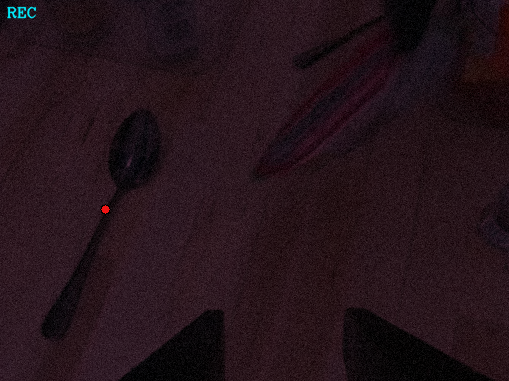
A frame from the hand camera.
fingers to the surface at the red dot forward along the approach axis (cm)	30
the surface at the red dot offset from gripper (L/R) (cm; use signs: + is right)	-13
